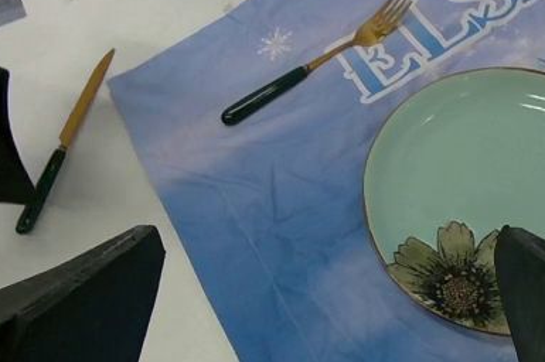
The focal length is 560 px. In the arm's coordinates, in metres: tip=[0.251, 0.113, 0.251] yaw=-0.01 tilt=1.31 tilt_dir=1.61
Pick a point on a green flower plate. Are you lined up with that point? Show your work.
Green flower plate: pixel (515, 174)
Where the gripper would land if lowered vertically: (408, 349)
Gap right in the image: about 0.086 m
Gap up in the image: about 0.119 m
Image right, in the arm's axes = (cos(yaw), sin(yaw)) = (cos(-0.01), sin(-0.01)) = (1.000, -0.010)
Image up, in the arm's axes = (-sin(yaw), cos(yaw)) = (0.010, 1.000)
Move = gap right * image right + gap up * image up = 0.086 * (1.000, -0.010) + 0.119 * (0.010, 1.000) = (0.087, 0.118) m
Goal = tip + move = (0.251, 0.113) + (0.087, 0.118) = (0.338, 0.231) m
Length of the move = sqrt(0.087^2 + 0.118^2) = 0.147 m
Lined up (within 0.02 m)? 0.147 >= 0.02, so no
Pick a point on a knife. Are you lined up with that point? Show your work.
Knife: pixel (61, 152)
Where the gripper would land if lowered vertically: (408, 349)
Gap right in the image: about -0.301 m
Gap up in the image: about 0.180 m
Image right, in the arm's axes = (cos(yaw), sin(yaw)) = (cos(-0.01), sin(-0.01)) = (1.000, -0.010)
Image up, in the arm's axes = (-sin(yaw), cos(yaw)) = (0.010, 1.000)
Move = gap right * image right + gap up * image up = -0.301 * (1.000, -0.010) + 0.180 * (0.010, 1.000) = (-0.299, 0.183) m
Goal = tip + move = (0.251, 0.113) + (-0.299, 0.183) = (-0.048, 0.296) m
Length of the move = sqrt((-0.299)^2 + 0.183^2) = 0.351 m
Lined up (within 0.02 m)? 0.351 >= 0.02, so no
